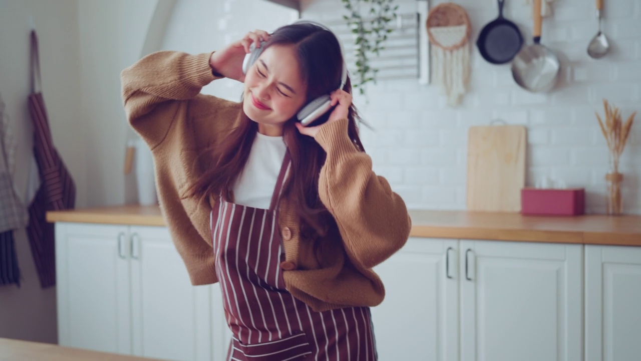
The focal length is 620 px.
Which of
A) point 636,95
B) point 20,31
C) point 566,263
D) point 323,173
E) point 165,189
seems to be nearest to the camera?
point 323,173

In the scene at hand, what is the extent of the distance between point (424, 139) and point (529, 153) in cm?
47

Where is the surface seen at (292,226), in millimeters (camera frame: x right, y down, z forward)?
(-48, 80, 1083)

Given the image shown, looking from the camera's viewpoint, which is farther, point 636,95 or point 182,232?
point 636,95

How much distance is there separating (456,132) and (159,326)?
1607 mm

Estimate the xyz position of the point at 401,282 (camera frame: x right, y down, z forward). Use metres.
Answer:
(0.31, 0.39, 2.37)

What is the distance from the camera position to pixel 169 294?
278 centimetres

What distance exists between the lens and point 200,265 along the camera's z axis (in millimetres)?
1263

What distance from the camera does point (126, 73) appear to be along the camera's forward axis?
123cm

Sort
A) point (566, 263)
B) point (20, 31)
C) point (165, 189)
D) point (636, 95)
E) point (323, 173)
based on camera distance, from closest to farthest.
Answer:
point (323, 173) → point (165, 189) → point (566, 263) → point (636, 95) → point (20, 31)

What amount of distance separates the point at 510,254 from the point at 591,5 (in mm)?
1175

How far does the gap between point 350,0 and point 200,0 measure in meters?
0.84

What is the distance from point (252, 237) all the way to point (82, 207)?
8.69 feet

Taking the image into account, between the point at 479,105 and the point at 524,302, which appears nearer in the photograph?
the point at 524,302

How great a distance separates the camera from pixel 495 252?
87.3 inches

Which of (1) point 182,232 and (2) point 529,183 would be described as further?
(2) point 529,183

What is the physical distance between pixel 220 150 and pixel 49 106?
2.40 m

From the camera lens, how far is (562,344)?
2145mm

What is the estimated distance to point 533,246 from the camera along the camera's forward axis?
2154mm

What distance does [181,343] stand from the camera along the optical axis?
2.76 m

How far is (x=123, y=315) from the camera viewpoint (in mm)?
2889

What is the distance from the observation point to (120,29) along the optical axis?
3.29 meters

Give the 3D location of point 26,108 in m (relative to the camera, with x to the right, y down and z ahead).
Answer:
(-1.44, -0.35, 3.04)
